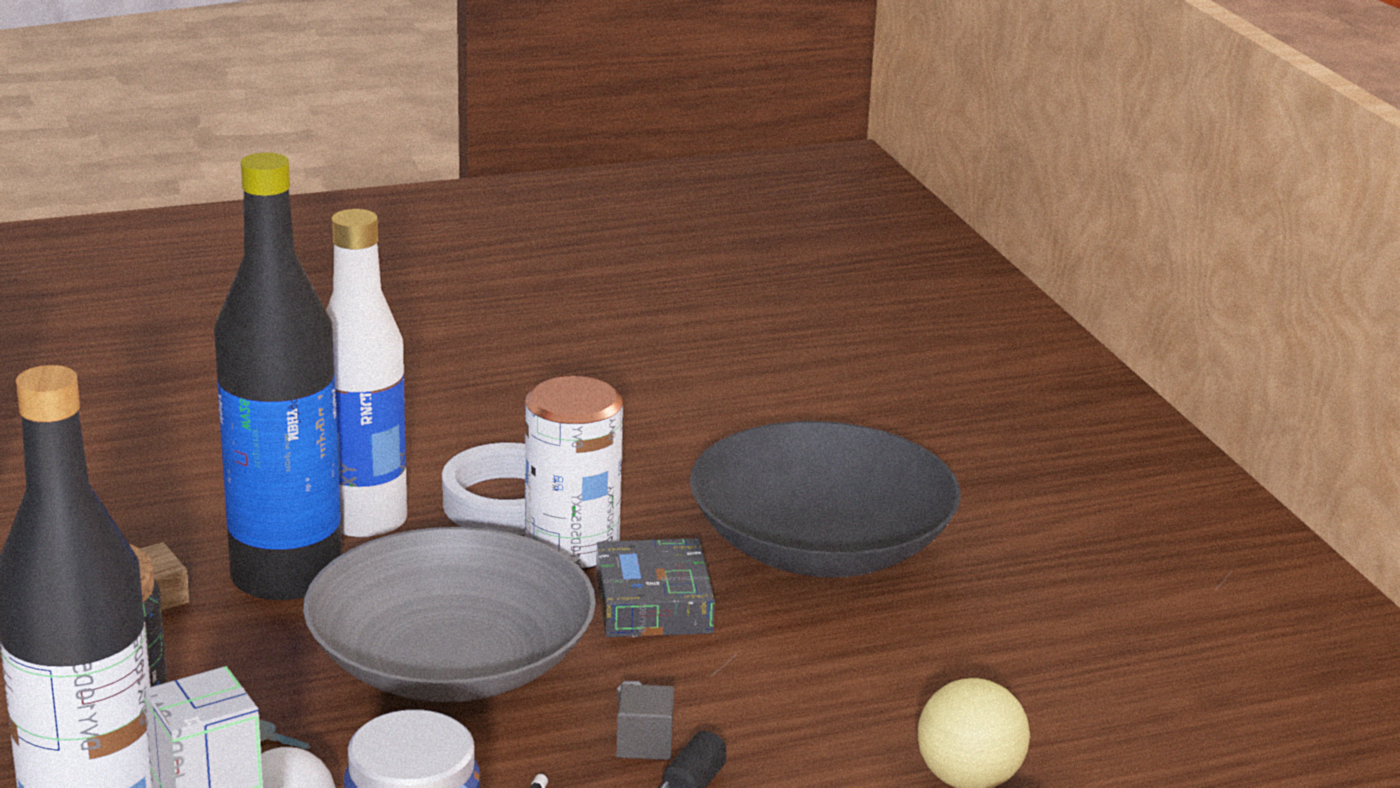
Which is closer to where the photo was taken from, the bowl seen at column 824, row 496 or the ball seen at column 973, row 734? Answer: the ball
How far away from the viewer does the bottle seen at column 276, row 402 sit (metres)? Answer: 1.50 m
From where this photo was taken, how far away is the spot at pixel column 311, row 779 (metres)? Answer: 1.31 m
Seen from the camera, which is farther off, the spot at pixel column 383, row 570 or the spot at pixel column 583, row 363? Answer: the spot at pixel column 583, row 363
